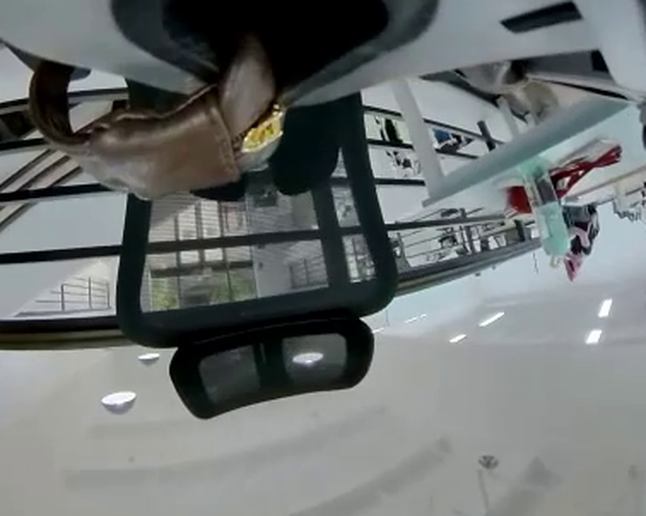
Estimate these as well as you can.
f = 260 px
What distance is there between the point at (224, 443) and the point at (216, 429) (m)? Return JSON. {"estimate_m": 0.32}
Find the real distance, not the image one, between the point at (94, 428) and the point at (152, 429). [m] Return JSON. {"estimate_m": 1.01}
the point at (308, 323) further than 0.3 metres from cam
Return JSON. {"estimate": true}
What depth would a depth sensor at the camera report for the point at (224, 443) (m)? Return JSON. {"estimate_m": 3.46}
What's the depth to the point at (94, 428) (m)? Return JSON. {"estimate_m": 2.83}
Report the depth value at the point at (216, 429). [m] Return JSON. {"estimate_m": 3.66}
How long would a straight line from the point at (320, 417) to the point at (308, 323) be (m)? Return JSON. {"estimate_m": 4.54}
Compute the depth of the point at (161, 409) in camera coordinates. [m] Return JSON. {"estimate_m": 3.63}
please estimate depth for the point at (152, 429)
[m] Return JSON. {"estimate_m": 3.27}
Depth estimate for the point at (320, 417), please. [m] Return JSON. {"estimate_m": 4.17}
